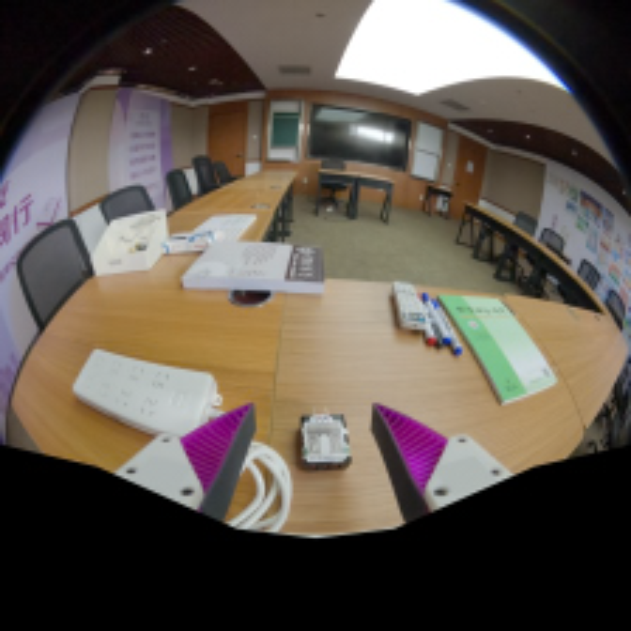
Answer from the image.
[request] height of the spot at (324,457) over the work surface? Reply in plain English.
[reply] The spot at (324,457) is 1.2 inches above the work surface.
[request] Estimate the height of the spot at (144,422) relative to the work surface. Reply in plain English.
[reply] Relative to the work surface, the height of the spot at (144,422) is 1.1 inches.
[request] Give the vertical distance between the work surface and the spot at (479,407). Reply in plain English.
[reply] Measured up from the work surface, the spot at (479,407) is at 0.0 inches.
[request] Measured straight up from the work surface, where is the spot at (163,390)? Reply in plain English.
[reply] Relative to the work surface, the height of the spot at (163,390) is 1.2 inches.
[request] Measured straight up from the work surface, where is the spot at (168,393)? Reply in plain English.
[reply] The spot at (168,393) is 1.2 inches above the work surface.
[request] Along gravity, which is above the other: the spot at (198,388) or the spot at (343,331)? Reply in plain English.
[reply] The one that's higher is the spot at (198,388).
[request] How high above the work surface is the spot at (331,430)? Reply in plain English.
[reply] Relative to the work surface, the height of the spot at (331,430) is 1.3 inches.
